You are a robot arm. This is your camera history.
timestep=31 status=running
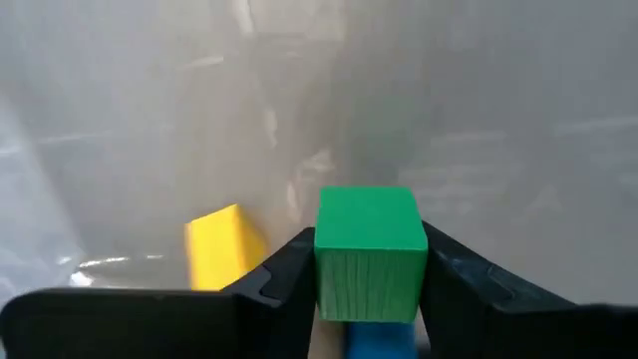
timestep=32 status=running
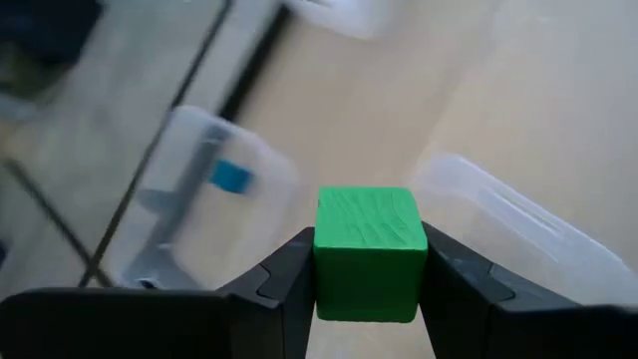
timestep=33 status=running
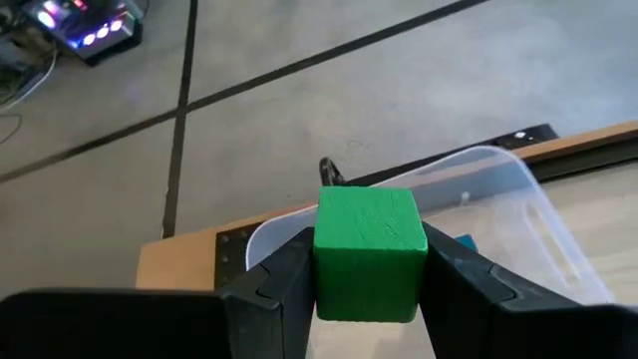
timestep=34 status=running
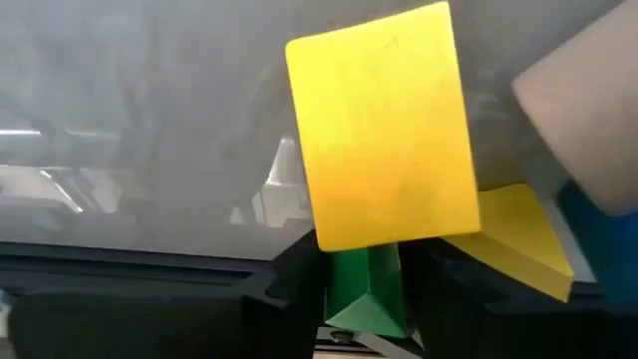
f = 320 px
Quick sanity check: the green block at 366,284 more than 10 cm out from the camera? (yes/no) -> No.
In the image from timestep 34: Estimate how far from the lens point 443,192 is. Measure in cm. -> Approximately 6.2 cm.
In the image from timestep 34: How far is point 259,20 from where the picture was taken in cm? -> Estimated at 6.3 cm.
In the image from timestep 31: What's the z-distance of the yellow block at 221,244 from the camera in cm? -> Roughly 15.4 cm.
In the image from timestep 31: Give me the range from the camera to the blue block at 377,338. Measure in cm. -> Looks like 12.8 cm.
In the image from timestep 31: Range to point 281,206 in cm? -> About 15.7 cm from the camera.
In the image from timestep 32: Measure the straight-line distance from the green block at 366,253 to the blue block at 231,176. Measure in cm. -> I get 30.4 cm.
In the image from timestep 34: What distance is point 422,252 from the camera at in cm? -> Looks like 8.3 cm.
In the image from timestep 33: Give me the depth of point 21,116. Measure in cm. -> Roughly 242.6 cm from the viewpoint.
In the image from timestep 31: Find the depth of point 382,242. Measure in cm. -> 8.7 cm or so.
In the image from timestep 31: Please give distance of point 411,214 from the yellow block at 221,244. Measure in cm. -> They're about 9.6 cm apart.
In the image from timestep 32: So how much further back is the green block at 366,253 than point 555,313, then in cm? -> About 3.9 cm further away.
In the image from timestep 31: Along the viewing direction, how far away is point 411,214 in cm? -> The camera is 9.8 cm from point 411,214.
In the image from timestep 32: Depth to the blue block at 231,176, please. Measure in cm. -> 36.4 cm, roughly.
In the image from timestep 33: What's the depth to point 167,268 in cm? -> Approximately 34.9 cm.
